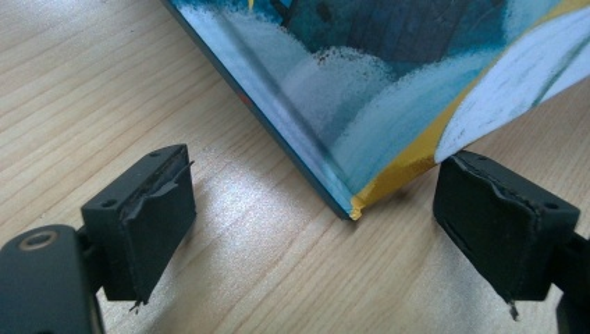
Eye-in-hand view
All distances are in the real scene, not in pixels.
[request] Could you work out the distance between the point at [134, 198] and the point at [153, 156]? Reply in plain English.
[reply] approx 20 millimeters
[request] The point at [476, 150] is how far from the camera? Reply in plain English.
[reply] The depth is 113 millimeters.
[request] At what distance from the camera does the point at [181, 252] appear? Reply in plain English.
[reply] I'd say 92 millimeters.
[request] What's the distance to the point at [128, 127] from the camera position? Reply in plain English.
[reply] I'd estimate 111 millimeters.
